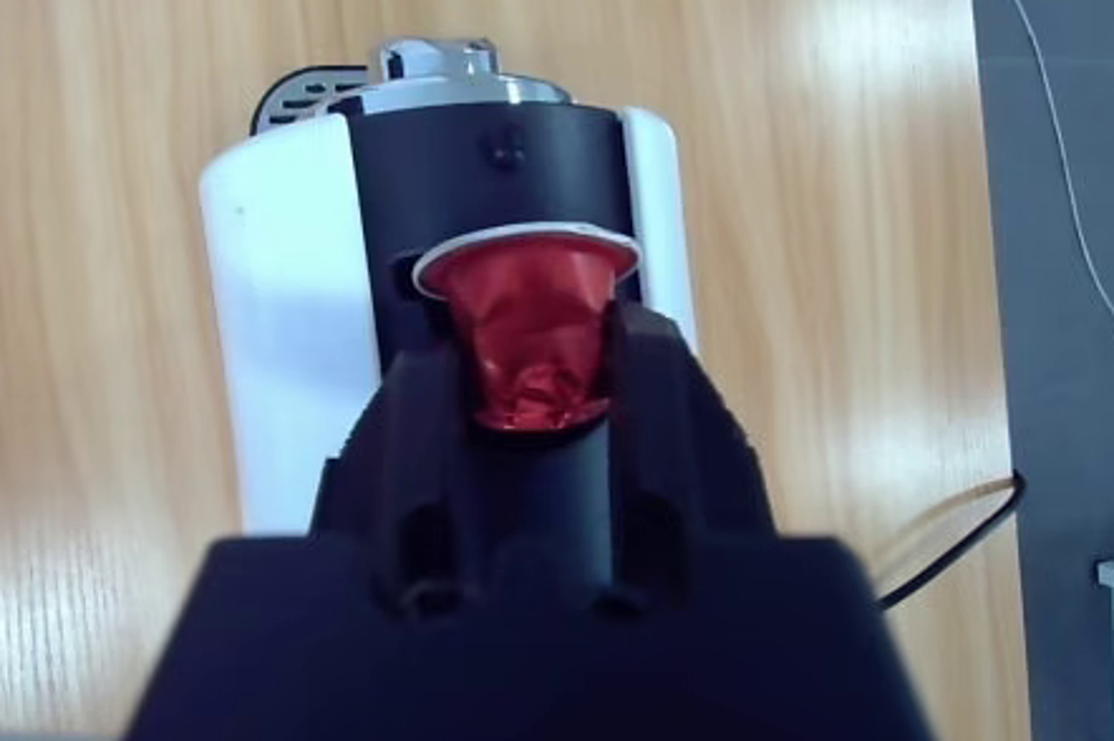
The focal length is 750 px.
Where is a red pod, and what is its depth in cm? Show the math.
Pixel: (530, 288)
Opposite edges: (526, 225), (526, 429)
Span in pixels = 429 − 225 = 204 px
True span ≈ 3.2 cm
Distance = focal length × true span / span in pixels = 750 × 3.2 / 204 = 11.8 cm
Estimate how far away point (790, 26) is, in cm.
39.8
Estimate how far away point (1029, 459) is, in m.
1.449
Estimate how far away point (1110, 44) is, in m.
1.495
